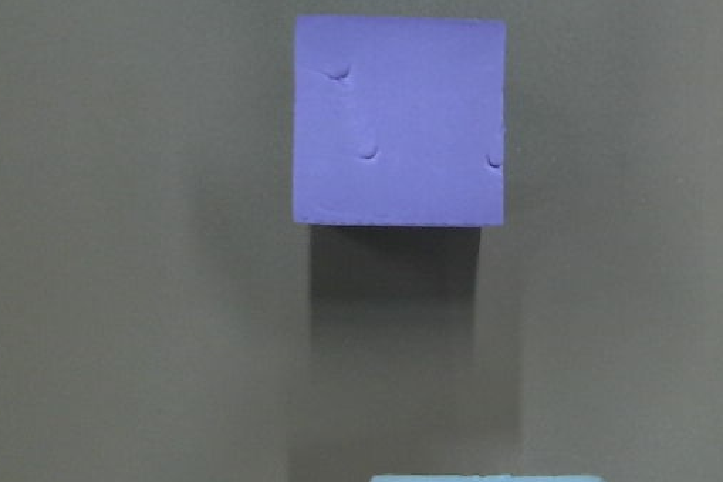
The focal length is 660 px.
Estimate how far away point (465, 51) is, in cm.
19.6
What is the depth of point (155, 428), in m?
0.25
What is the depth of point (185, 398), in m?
0.25
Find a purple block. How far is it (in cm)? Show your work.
Position in the image: (397, 94)
Opposite edges: (294, 119), (501, 123)
Span in the image = √((501 - 294)² + (123 - 119)²) = 207 px
True span ≈ 6.1 cm
Distance = focal length · true span / span in the image = 660 · 6.1 / 207 = 19.4 cm
